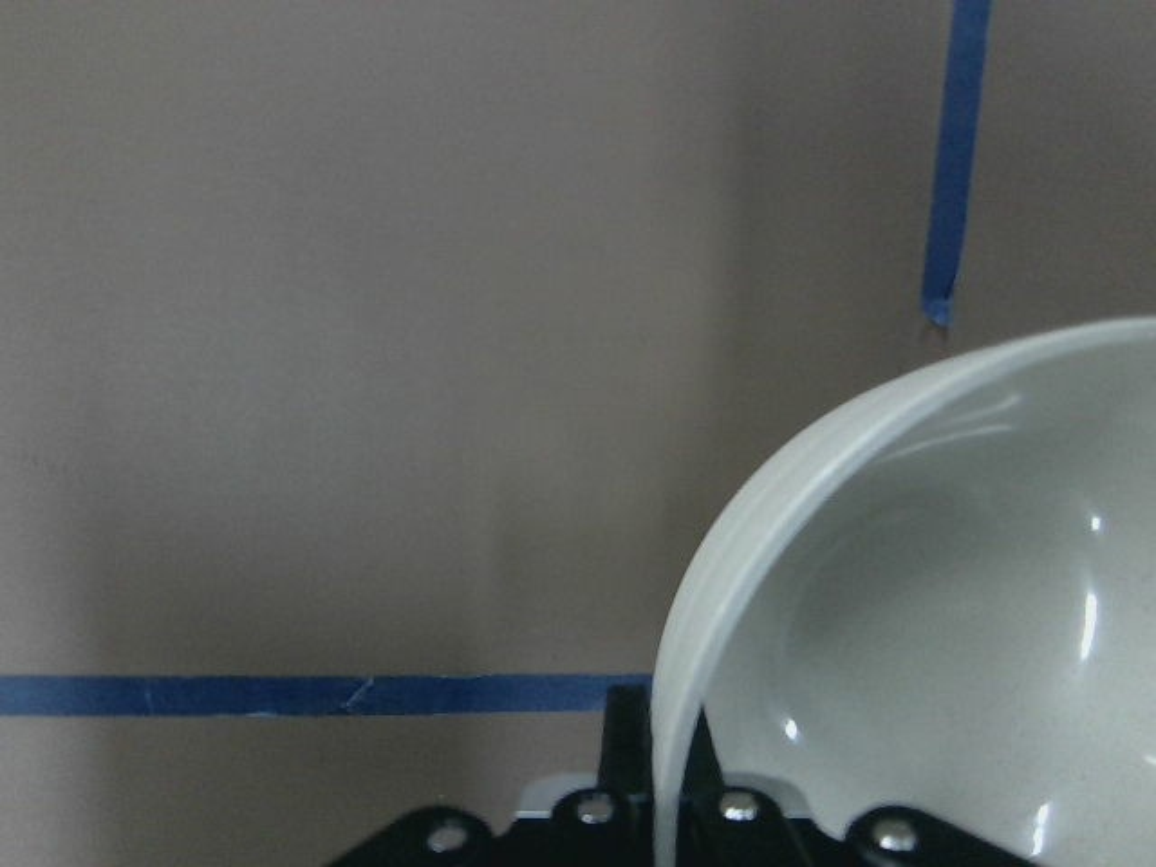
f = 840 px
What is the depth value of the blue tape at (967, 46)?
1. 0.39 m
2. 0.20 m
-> 2
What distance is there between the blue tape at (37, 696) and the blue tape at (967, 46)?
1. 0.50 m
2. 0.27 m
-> 2
